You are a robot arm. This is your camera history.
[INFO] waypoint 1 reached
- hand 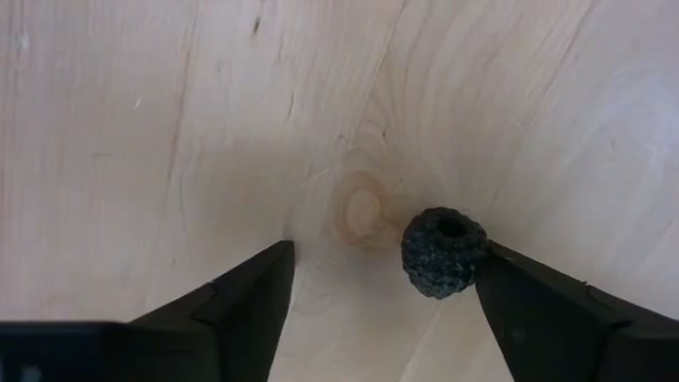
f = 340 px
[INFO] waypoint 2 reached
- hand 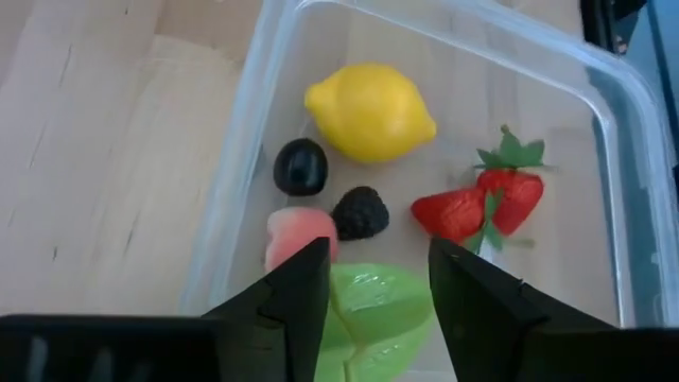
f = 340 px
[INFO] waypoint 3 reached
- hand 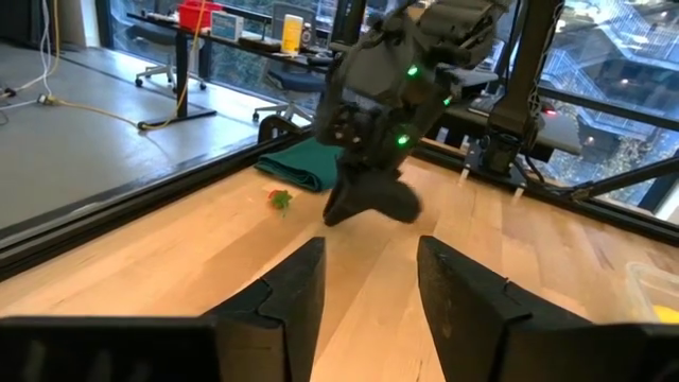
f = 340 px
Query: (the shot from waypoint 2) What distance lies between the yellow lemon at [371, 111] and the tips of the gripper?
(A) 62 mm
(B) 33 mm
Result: (A)
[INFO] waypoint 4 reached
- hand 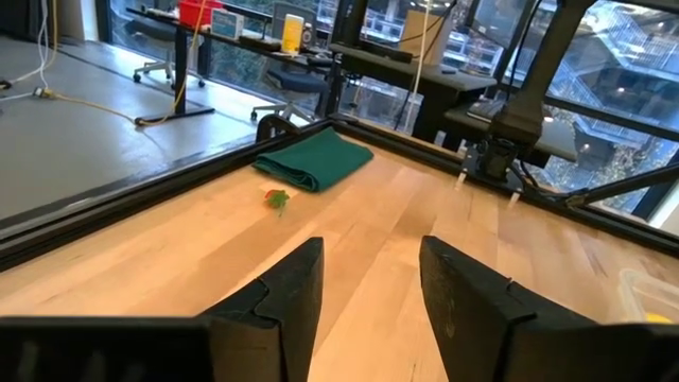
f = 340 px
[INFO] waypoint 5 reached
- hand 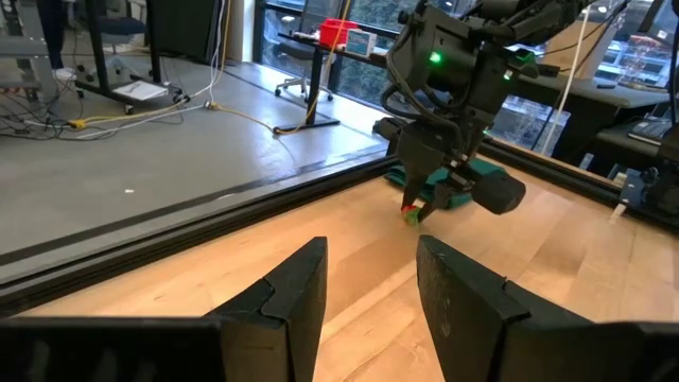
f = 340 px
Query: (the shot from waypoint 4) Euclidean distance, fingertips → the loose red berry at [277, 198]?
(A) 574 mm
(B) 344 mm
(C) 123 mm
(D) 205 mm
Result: (B)
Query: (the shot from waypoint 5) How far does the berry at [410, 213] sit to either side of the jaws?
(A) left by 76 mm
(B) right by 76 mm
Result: (B)
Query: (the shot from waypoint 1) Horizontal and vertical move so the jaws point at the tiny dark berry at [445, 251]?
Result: right by 17 mm, up by 11 mm
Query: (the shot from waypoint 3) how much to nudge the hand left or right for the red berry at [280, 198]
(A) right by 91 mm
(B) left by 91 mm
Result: (B)
